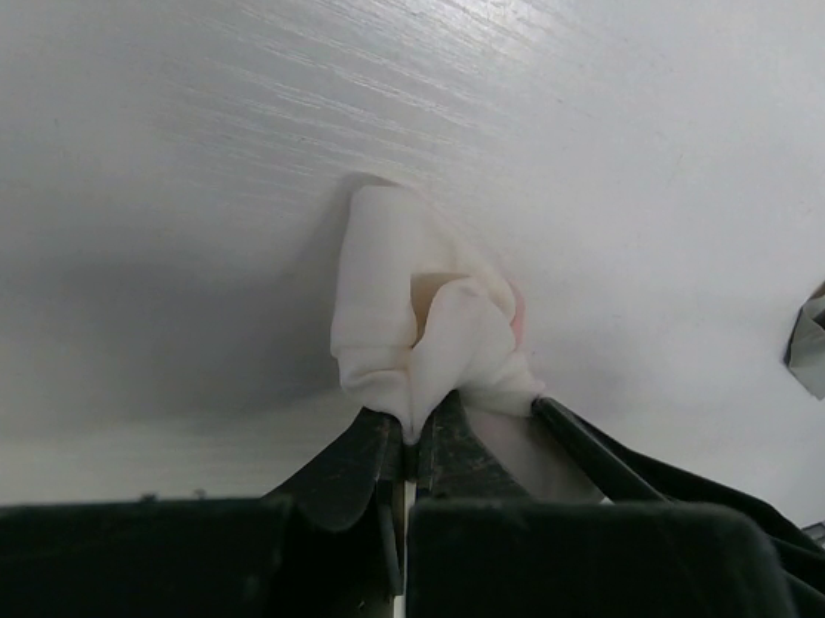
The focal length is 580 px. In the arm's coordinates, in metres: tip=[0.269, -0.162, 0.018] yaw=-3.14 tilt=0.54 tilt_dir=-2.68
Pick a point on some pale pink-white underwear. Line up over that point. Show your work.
Pale pink-white underwear: pixel (415, 311)
Spot straight below the gripper: (397, 362)
Error right in the image ≈ 0.000 m
Error up in the image ≈ 0.024 m
Image right, in the arm's axes = (cos(yaw), sin(yaw)) = (cos(-3.14), sin(-3.14)) = (-1.000, -0.002)
Image up, in the arm's axes = (-sin(yaw), cos(yaw)) = (0.002, -1.000)
Move = error right * image right + error up * image up = 0.000 * (-1.000, -0.002) + 0.024 * (0.002, -1.000) = (0.000, -0.024) m
New position = tip + move = (0.269, -0.162) + (0.000, -0.024) = (0.269, -0.186) m
Distance to move = sqrt(0.000^2 + (-0.024)^2) = 0.024 m
Already lined up (within 0.02 m)? 0.024 >= 0.02, so no
